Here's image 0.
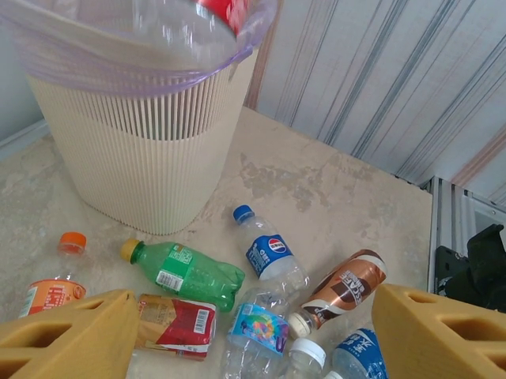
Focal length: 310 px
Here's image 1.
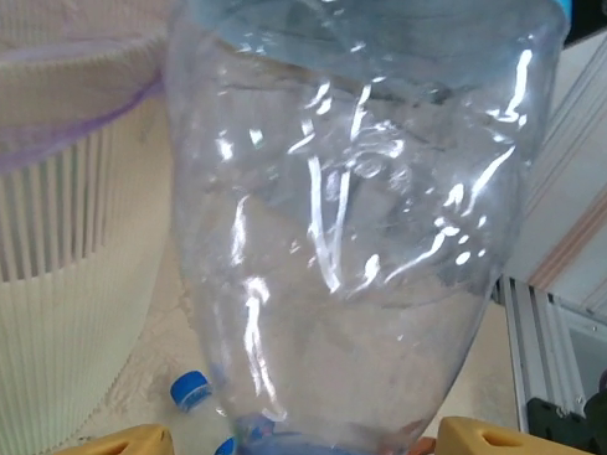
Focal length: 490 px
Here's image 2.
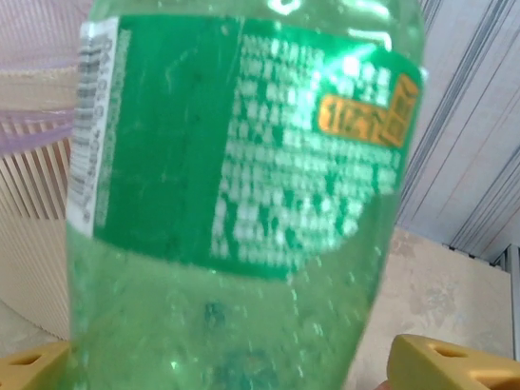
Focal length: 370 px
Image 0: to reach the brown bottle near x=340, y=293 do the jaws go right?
yes
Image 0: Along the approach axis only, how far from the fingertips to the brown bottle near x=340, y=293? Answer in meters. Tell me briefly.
Close to 0.234 m.
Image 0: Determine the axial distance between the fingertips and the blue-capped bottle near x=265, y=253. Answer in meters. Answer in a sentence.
It's 0.270 m.
